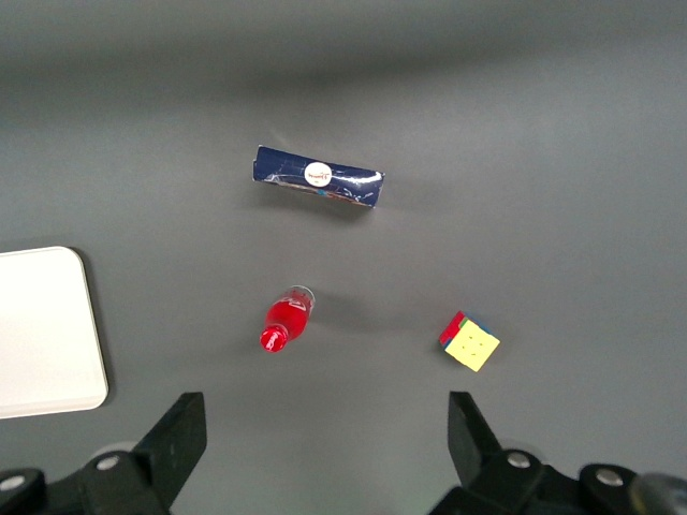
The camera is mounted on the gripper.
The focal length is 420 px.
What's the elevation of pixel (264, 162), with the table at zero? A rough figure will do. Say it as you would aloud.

Twelve centimetres.

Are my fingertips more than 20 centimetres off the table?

Yes.

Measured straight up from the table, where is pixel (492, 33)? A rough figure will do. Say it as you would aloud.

Zero centimetres.

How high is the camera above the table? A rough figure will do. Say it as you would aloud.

Sixty-three centimetres.

